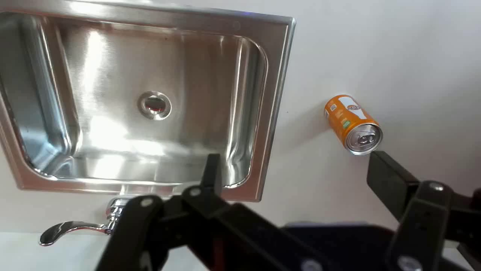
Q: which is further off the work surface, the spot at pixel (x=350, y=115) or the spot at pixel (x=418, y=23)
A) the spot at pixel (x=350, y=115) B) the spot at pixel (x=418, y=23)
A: A
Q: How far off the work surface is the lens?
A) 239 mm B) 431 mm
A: B
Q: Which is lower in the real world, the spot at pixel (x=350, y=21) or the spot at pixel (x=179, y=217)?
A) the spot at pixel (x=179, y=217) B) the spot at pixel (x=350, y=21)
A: B
